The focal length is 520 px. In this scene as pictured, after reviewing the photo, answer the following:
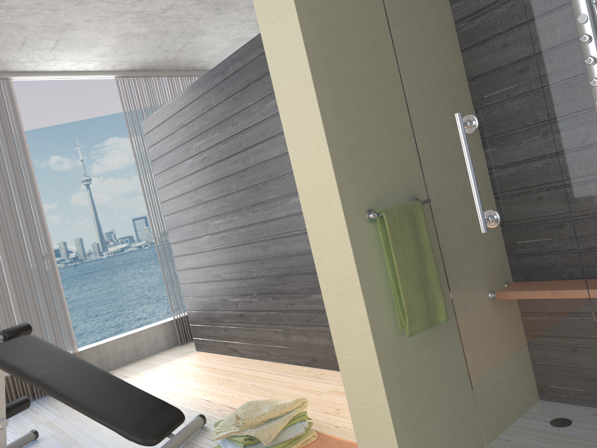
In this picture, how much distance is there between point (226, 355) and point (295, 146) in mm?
2940

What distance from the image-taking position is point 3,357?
2.77 metres

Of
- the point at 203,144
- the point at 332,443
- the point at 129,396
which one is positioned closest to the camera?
the point at 332,443

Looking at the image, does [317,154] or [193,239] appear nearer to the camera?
[317,154]

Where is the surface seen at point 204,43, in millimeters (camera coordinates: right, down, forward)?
(-879, -1695, 4857)

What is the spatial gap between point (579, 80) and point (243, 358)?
3.45 metres

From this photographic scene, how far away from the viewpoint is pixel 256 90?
3303 millimetres

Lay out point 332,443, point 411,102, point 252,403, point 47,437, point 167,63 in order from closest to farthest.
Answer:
point 411,102 < point 332,443 < point 252,403 < point 47,437 < point 167,63

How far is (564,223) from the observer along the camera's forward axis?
1.15 meters

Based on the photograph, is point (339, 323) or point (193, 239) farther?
point (193, 239)

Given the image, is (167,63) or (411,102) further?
(167,63)

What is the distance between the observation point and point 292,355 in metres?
3.56

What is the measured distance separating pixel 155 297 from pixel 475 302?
109 ft

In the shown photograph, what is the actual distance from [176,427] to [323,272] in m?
1.42

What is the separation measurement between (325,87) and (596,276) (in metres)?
0.96

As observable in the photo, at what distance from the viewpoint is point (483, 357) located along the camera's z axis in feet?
4.53

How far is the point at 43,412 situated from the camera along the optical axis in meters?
3.88

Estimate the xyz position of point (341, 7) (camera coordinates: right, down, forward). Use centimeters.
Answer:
(15, -74, 176)

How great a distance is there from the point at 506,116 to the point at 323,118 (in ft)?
1.98

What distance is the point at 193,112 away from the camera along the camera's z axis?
3.94m

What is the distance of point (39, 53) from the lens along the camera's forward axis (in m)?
4.23

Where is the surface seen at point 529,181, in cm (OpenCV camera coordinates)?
(53, -10, 119)

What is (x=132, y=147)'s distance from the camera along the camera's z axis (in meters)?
5.08
